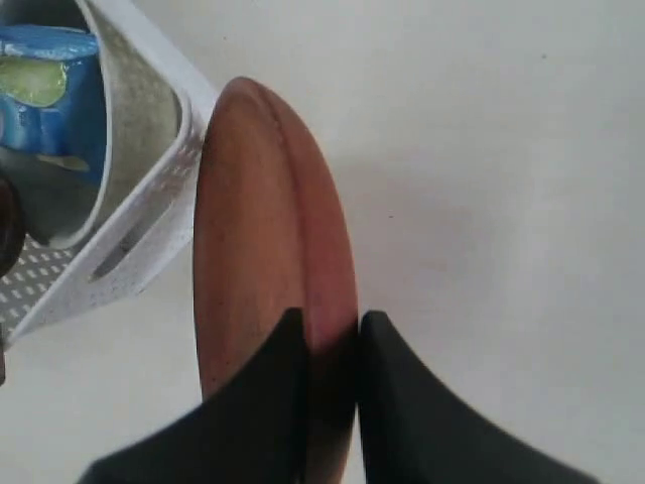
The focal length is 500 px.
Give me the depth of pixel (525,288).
22.5 centimetres
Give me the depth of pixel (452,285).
23.4 centimetres
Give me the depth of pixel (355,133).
24.8 centimetres
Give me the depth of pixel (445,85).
23.5 centimetres
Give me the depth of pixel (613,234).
21.5 centimetres
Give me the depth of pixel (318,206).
10.2 centimetres
